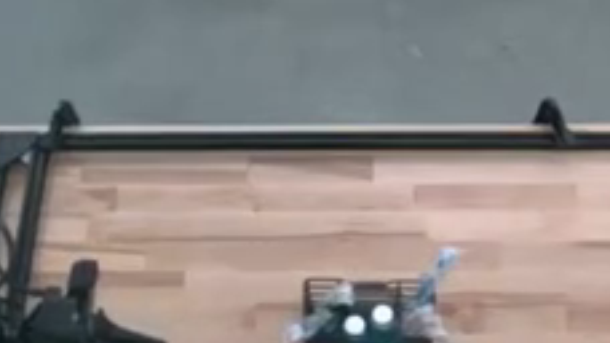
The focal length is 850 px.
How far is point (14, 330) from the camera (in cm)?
87.4
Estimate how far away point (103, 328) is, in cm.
89.5
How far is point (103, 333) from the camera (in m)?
0.898
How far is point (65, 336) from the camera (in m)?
0.830
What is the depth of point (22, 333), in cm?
87.3
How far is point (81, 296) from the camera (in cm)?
92.0
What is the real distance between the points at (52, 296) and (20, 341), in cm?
6.7
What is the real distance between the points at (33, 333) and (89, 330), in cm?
5.9
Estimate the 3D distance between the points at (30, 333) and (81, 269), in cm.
8.8
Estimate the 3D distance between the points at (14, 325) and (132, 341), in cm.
12.0
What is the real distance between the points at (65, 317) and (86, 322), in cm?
8.4
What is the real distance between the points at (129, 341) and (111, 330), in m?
0.023
